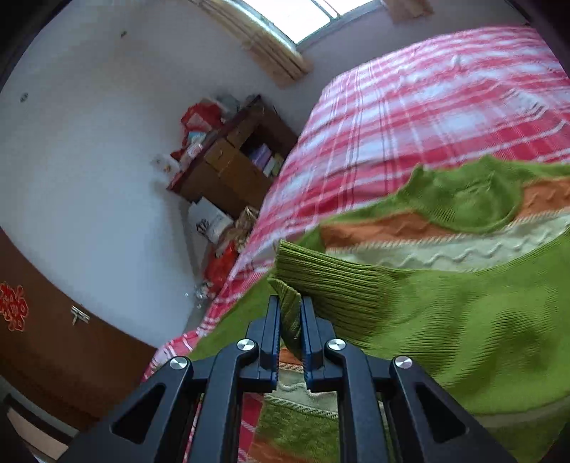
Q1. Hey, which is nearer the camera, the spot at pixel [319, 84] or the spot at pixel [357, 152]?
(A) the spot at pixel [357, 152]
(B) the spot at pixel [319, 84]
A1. A

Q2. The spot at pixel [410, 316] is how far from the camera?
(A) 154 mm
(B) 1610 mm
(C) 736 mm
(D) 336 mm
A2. A

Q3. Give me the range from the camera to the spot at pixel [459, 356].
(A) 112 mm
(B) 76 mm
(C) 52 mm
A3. A

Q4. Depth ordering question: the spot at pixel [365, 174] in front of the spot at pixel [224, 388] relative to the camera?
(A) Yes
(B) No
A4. B

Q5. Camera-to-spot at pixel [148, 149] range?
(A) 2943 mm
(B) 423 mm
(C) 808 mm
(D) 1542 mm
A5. D

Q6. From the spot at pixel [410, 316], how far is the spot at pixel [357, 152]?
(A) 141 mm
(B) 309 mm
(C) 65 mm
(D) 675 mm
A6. B

